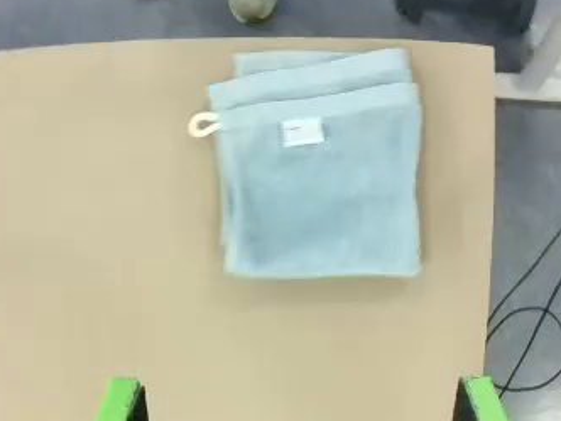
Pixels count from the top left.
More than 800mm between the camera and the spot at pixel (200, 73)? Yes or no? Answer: no
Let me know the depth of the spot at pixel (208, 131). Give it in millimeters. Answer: 549mm
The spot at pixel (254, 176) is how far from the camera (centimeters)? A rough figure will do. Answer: 52cm
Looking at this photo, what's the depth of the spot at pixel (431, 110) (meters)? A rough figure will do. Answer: 0.52m
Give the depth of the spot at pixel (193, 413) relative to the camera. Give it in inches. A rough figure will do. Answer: 21in
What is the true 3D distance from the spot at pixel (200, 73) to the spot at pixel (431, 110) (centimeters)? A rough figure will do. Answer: 22cm
